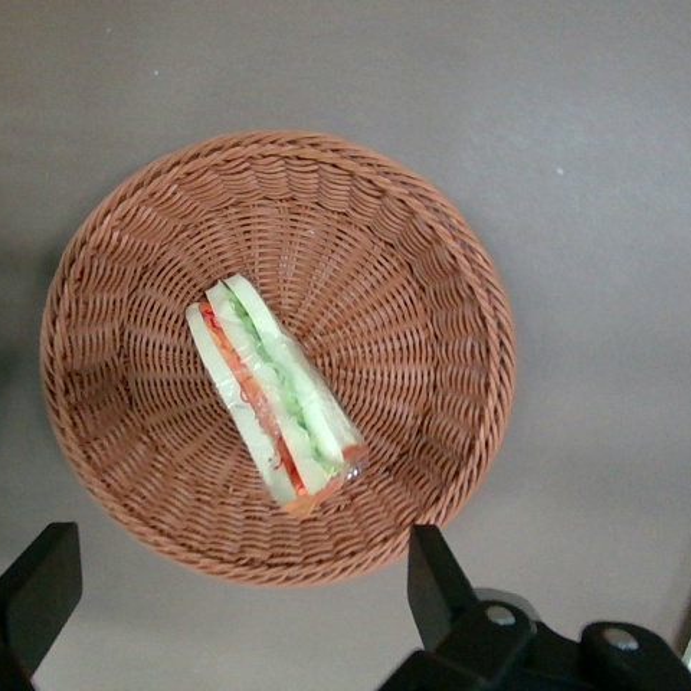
Which one is physically more compact, the sandwich or the round brown basket at (354, 251)?
sandwich

Looking from the round brown basket at (354, 251) in the image, is the sandwich up or down?
down

